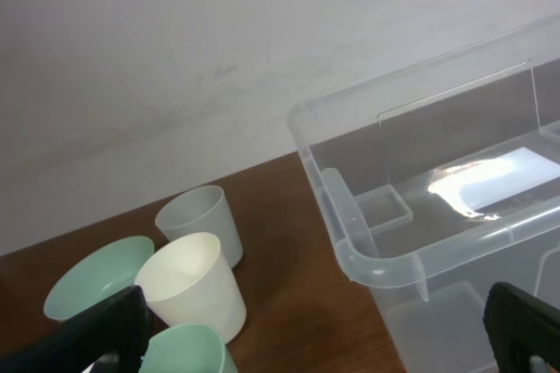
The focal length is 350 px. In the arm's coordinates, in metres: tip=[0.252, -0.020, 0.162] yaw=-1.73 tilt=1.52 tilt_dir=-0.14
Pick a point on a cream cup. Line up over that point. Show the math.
Cream cup: pixel (193, 286)
Going straight down, the gripper lands: below the image
Error right in the image ~ -0.127 m
Error up in the image ~ 0.124 m
Image right, in the arm's axes = (cos(yaw), sin(yaw)) = (cos(-1.73), sin(-1.73)) = (-0.159, -0.987)
Image up, in the arm's axes = (-sin(yaw), cos(yaw)) = (0.987, -0.159)
Move = error right * image right + error up * image up = -0.127 * (-0.159, -0.987) + 0.124 * (0.987, -0.159) = (0.143, 0.106) m
Target = tip + move = (0.252, -0.020) + (0.143, 0.106) = (0.395, 0.086) m
Distance to move = sqrt(0.143**2 + 0.106**2) = 0.178 m
Lined up to begin with (within 0.02 m)? 0.178 >= 0.02, so no
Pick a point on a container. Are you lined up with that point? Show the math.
Container: pixel (495, 183)
Going straight down, the gripper lands: below the image
Error right in the image ~ 0.149 m
Error up in the image ~ 0.269 m
Image right, in the arm's axes = (cos(yaw), sin(yaw)) = (cos(-1.73), sin(-1.73)) = (-0.159, -0.987)
Image up, in the arm's axes = (-sin(yaw), cos(yaw)) = (0.987, -0.159)
Move = error right * image right + error up * image up = 0.149 * (-0.159, -0.987) + 0.269 * (0.987, -0.159) = (0.242, -0.190) m
Target = tip + move = (0.252, -0.020) + (0.242, -0.190) = (0.494, -0.210) m
Distance to move = sqrt(0.242**2 + (-0.190)**2) = 0.308 m
Lined up (within 0.02 m)? 0.308 >= 0.02, so no
